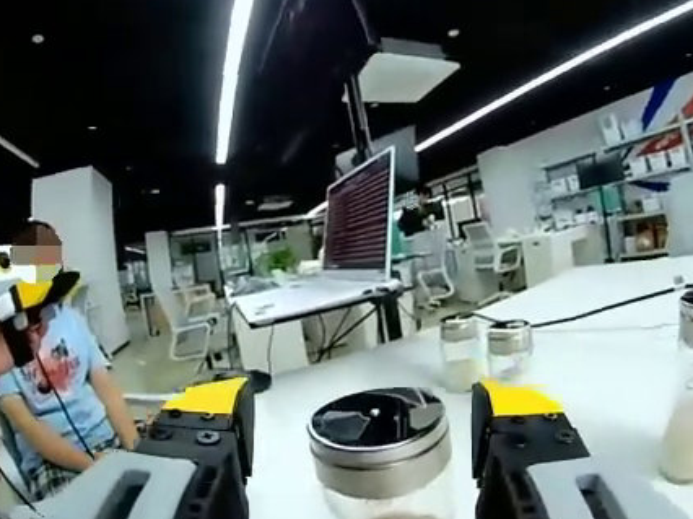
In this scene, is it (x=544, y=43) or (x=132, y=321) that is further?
(x=132, y=321)

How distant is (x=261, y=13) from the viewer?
6.943ft

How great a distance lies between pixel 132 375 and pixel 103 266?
1.84 metres

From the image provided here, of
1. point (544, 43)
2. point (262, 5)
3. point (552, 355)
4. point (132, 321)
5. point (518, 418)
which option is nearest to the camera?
point (518, 418)

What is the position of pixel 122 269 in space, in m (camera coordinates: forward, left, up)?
(4.570, 3.534, -0.233)

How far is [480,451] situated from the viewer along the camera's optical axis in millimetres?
83

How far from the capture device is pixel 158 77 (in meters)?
2.54

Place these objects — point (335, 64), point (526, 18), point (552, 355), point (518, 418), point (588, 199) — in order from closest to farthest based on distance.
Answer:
1. point (518, 418)
2. point (552, 355)
3. point (335, 64)
4. point (526, 18)
5. point (588, 199)

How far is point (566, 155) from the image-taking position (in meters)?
4.24

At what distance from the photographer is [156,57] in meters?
2.27

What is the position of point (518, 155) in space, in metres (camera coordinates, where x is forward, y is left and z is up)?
(4.869, -2.789, 1.658)

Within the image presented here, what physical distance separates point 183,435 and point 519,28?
12.416ft

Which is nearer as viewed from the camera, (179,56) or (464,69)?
(179,56)

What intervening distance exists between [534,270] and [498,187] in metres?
2.59

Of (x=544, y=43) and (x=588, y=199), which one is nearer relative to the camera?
(x=544, y=43)

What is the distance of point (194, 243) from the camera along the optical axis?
510.0 cm

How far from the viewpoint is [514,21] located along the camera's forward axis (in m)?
2.39

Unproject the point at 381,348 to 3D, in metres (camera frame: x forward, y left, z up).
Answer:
(0.617, -0.063, -0.167)

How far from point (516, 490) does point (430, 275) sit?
2.82 m

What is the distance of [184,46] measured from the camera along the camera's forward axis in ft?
7.35

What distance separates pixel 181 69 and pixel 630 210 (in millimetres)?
5836

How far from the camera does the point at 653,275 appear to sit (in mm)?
560

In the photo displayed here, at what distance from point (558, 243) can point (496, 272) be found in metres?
0.73
